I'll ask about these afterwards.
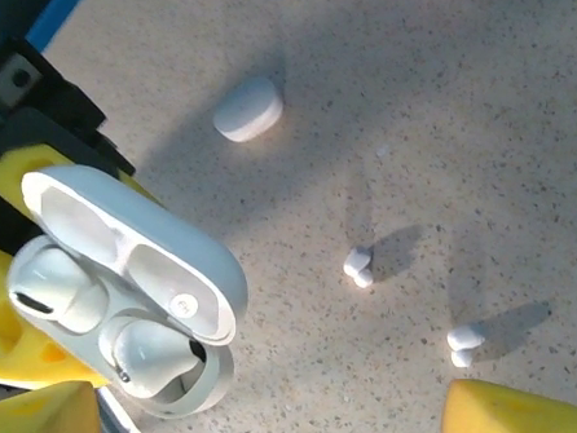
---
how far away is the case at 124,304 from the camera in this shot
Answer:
about 11.5 centimetres
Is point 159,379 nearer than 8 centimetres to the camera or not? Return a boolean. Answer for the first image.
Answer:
false
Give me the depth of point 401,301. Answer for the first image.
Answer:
about 33.6 centimetres
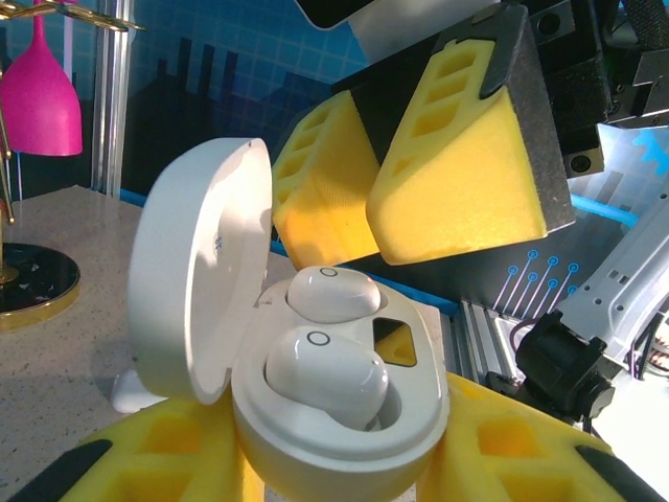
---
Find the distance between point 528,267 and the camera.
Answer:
about 71.4 centimetres
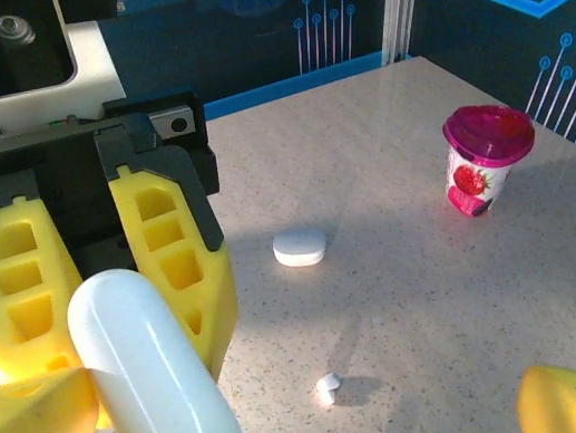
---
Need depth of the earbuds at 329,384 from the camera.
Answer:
about 37.8 centimetres
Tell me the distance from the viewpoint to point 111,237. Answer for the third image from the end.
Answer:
about 11.0 centimetres
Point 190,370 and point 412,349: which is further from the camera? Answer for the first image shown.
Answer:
point 412,349
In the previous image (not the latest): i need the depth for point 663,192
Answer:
about 39.2 centimetres
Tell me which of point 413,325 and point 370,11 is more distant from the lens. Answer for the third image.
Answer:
point 370,11
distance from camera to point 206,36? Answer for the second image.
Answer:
about 68.5 centimetres
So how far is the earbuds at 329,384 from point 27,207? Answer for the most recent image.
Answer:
about 31.5 centimetres
